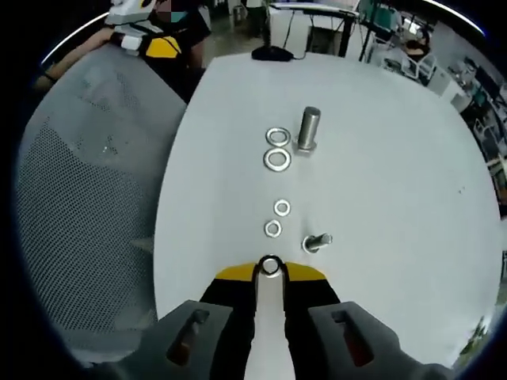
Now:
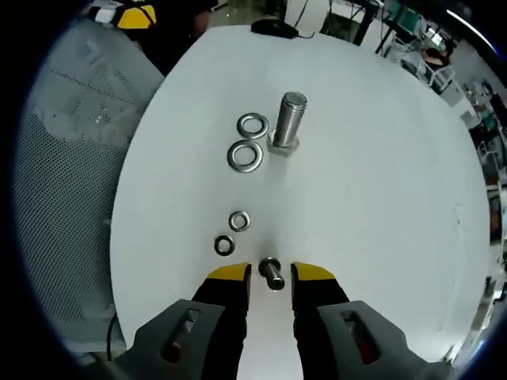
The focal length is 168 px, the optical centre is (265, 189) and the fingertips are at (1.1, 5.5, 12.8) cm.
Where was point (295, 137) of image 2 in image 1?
[313, 140]
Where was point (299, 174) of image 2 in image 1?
[322, 168]
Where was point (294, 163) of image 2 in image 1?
[316, 160]
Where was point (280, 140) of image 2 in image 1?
[302, 144]
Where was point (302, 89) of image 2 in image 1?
[314, 104]
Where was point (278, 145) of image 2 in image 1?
[301, 148]
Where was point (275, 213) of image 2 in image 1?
[308, 199]
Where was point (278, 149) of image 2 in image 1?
[302, 151]
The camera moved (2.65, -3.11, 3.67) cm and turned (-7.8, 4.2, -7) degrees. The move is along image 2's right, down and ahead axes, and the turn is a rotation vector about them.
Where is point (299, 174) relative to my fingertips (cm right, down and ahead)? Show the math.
Same point in image 1: (322, 168)
Lens distortion: small
Corrected for the turn = (322, 168) rotated by (7.8, -4.2, 7) degrees = (313, 151)
Shift in y = 151 − 174 = -23 px
Pixels from centre = 151 − 189 = -38 px
Depth = (focal length × move down − pixels from centre × move ahead) ÷ shift = (168 × (-3.11) − (-38) × 3.67) ÷ (-23) = (-522.48 − (-139.46)) ÷ (-23) = -383.02 ÷ (-23) = 16.7 cm
Right of the camera = (x − centre x) × depth ÷ focal length = (299 − 265) × 16.7 ÷ 168 = 3.4 cm
Down from the camera = (y − centre y) × depth ÷ focal length = (174 − 189) × 16.7 ÷ 168 = -1.5 cm
Offset = (right, down, depth) − fingertips = (3.4, -1.5, 16.7) − (1.1, 5.5, 12.8) = (2.3, -7.0, 3.9) cm
Between the fingers? no
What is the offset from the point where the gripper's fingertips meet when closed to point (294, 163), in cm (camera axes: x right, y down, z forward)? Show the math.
Same point in image 1: (316, 160)
Lens distortion: small
Corrected for the turn = (316, 160) rotated by (7.8, -4.2, 7) degrees = (309, 142)
Shift in y = 142 − 163 = -21 px
Pixels from centre = 142 − 189 = -47 px
Depth = (focal length × move down − pixels from centre × move ahead) ÷ shift = (168 × (-3.11) − (-47) × 3.67) ÷ (-21) = (-522.48 − (-172.49)) ÷ (-21) = -349.99 ÷ (-21) = 16.7 cm
Right of the camera ≈ 3.0 cm
Down from the camera ≈ -2.7 cm
Offset = (right, down, depth) − fingertips = (3.0, -2.7, 16.7) − (1.1, 5.5, 12.8) = (1.9, -8.2, 3.9) cm
Between the fingers? no
